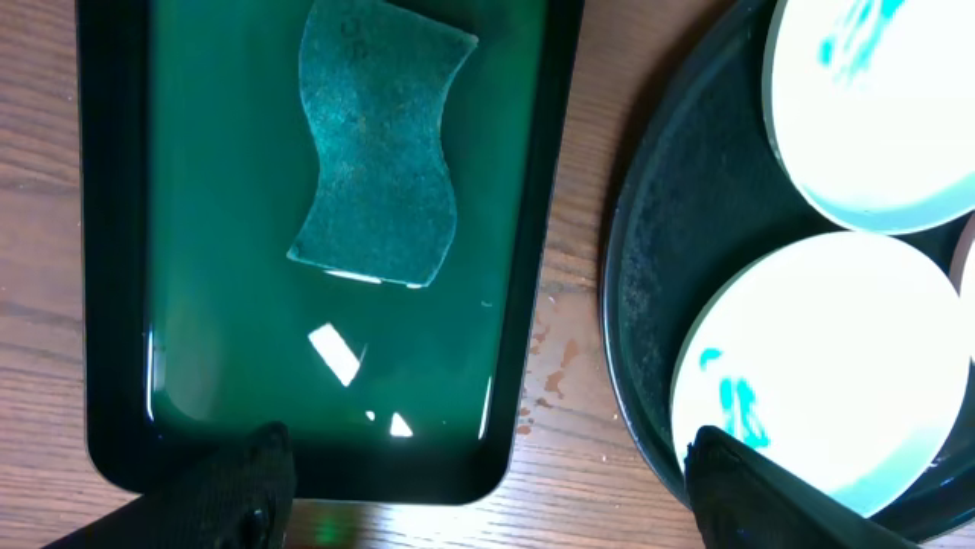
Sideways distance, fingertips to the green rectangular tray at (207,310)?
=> 5.5 inches to the left.
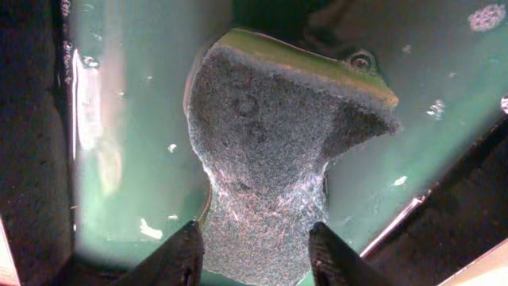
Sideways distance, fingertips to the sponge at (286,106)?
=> 0.4 inches to the right.
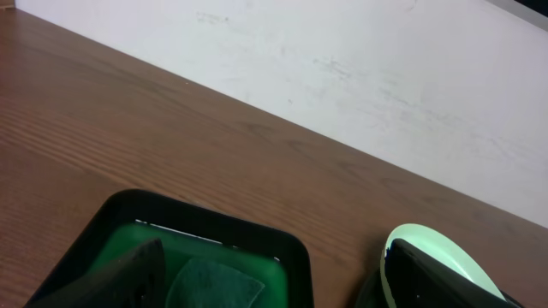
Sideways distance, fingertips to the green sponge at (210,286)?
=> 2.0 inches to the left.
